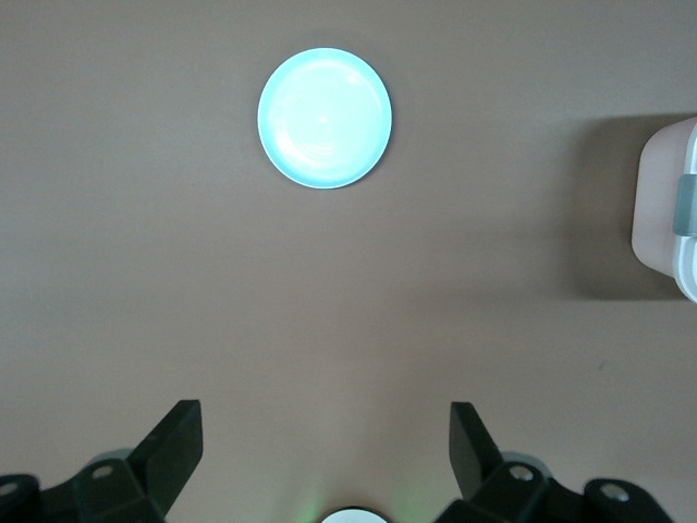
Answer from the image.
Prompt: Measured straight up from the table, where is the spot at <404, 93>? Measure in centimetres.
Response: About 0.0 centimetres

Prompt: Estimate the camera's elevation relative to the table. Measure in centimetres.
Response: About 62.1 centimetres

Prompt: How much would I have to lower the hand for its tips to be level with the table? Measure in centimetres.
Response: About 47.3 centimetres

